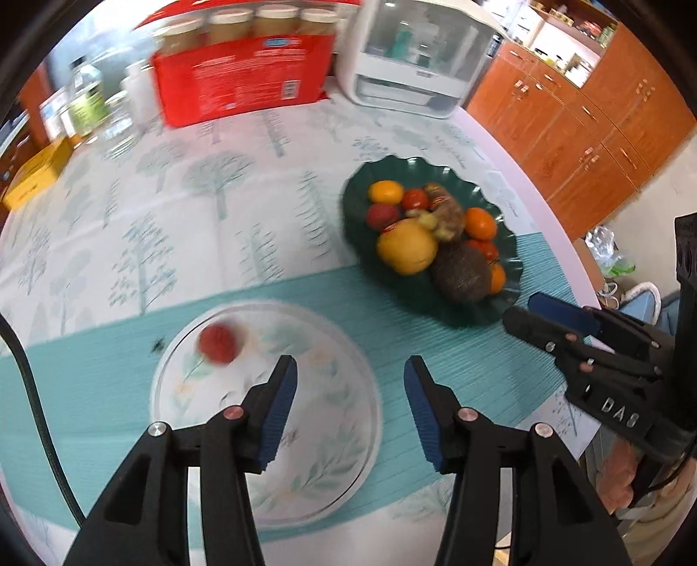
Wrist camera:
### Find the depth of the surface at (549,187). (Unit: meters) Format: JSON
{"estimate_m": 1.298}

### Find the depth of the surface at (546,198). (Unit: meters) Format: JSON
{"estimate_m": 1.352}

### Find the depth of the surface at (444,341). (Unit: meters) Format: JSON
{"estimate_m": 0.257}

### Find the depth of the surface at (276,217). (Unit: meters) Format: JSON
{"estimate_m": 0.275}

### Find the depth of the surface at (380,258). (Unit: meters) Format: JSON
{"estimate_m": 0.259}

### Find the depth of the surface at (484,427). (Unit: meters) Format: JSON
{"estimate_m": 0.065}

